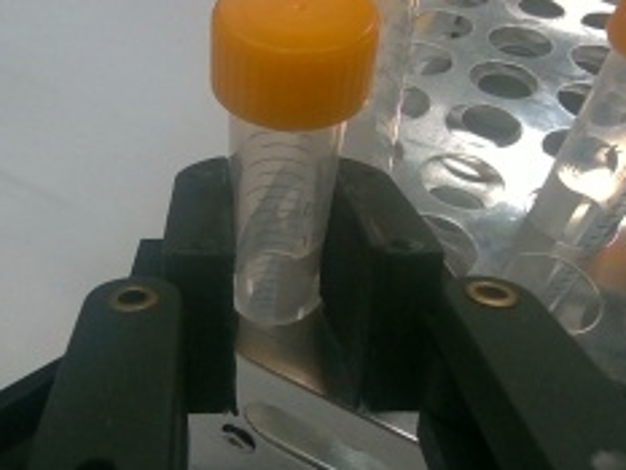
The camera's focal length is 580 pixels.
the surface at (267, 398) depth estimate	106 mm.
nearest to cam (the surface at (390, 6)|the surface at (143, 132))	The surface at (390, 6).
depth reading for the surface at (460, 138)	149 mm.
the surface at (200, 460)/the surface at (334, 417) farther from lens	The surface at (200, 460).
